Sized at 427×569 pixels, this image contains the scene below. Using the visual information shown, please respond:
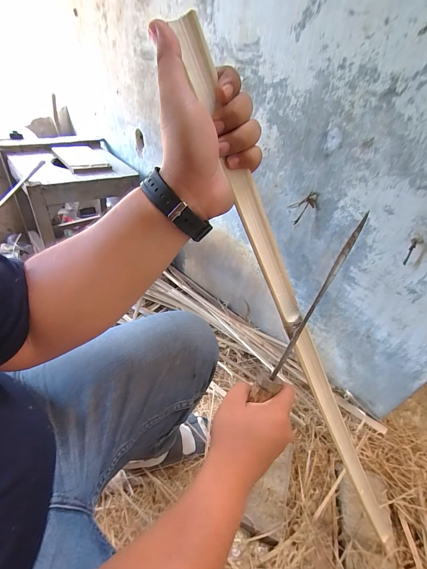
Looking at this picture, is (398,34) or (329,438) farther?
(329,438)

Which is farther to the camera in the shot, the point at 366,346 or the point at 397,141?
the point at 366,346

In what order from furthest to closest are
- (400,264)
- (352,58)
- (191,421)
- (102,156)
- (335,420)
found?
(102,156), (191,421), (400,264), (352,58), (335,420)

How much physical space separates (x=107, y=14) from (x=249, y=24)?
62.0cm

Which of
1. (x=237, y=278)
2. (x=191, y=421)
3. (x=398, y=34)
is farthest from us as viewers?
(x=237, y=278)

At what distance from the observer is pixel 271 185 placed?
2.409 ft

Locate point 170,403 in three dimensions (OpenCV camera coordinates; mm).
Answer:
(-66, 182, 378)

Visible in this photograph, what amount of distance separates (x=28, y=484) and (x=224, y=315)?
0.788 meters

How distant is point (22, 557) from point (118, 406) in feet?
0.523

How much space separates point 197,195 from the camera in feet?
0.753

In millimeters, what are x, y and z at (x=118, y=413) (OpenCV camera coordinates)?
(-135, 182, 347)

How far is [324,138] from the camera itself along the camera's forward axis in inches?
23.38

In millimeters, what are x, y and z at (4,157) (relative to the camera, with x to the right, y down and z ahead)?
(-822, -492, 1006)

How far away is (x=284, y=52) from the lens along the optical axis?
588 mm

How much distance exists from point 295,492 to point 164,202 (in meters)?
0.709

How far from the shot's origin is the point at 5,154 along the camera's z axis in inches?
39.66

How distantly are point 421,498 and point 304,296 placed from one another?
1.738 feet

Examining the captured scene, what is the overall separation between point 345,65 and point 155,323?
0.585m

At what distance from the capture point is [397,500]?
1.925ft

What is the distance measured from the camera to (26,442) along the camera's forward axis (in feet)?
0.815

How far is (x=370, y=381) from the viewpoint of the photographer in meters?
0.720

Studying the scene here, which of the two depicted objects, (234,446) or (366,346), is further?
(366,346)

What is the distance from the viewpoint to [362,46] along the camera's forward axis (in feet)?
1.603
